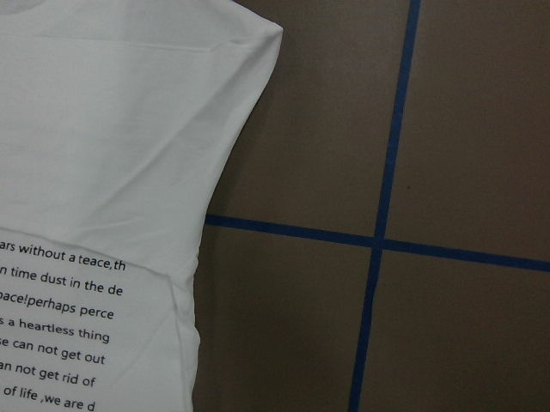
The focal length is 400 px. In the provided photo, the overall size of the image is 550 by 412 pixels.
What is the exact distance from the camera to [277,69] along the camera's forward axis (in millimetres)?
377

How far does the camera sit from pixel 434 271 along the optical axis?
375 millimetres

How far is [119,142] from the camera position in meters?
0.370

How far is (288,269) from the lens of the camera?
37.4 cm

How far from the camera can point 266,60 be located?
0.370m

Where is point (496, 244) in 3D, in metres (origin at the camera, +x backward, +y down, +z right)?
(-0.377, 0.037, 0.209)

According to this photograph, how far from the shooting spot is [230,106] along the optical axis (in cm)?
36.7

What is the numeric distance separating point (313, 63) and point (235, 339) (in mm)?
271

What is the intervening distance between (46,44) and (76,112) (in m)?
0.072

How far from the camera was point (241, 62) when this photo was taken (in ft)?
1.210

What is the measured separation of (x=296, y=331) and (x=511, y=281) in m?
0.209

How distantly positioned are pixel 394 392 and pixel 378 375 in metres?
0.022

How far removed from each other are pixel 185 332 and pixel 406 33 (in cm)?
35.0

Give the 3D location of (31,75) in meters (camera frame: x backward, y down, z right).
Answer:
(-0.372, -0.122, -0.230)

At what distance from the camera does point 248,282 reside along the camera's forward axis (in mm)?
373

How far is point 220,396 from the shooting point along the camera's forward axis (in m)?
0.371

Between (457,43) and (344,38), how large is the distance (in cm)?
10.9

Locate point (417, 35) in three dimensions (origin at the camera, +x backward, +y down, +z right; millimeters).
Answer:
(-378, -161, 134)
